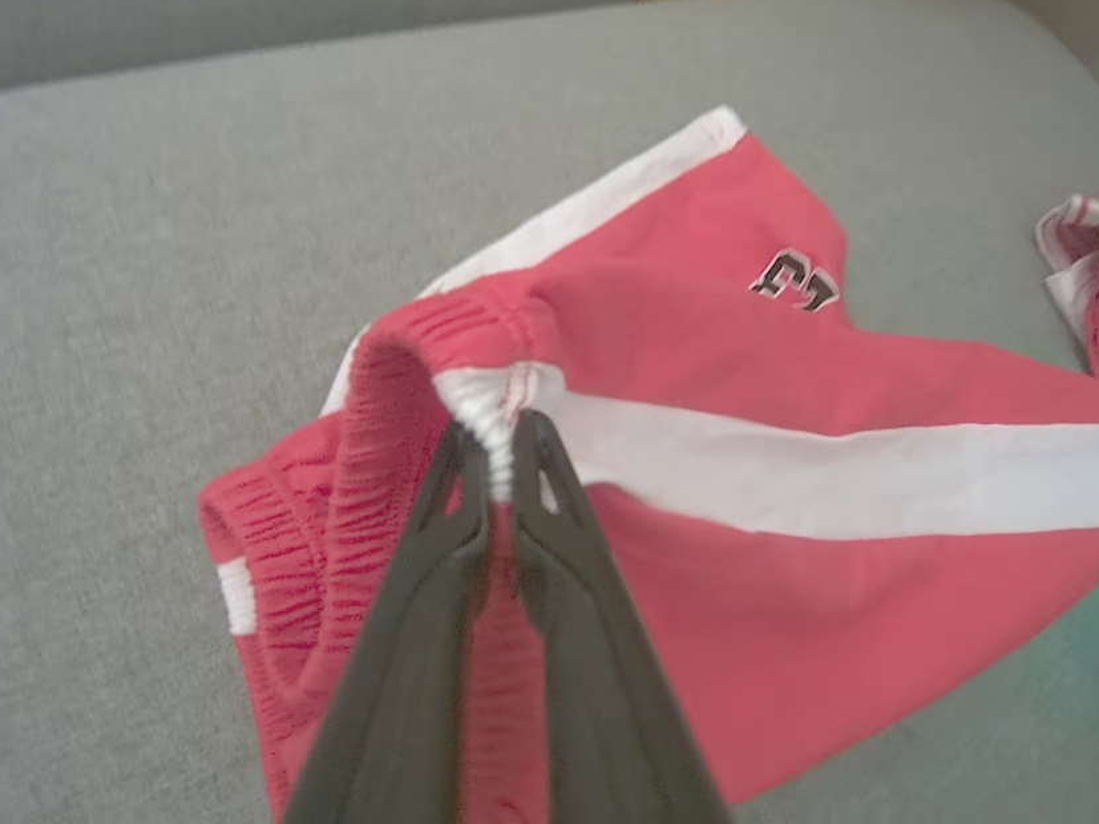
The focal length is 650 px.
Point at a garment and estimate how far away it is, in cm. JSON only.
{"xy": [873, 493], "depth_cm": 18.6}
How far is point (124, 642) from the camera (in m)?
0.170
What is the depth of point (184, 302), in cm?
21.1
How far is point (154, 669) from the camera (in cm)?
17.0
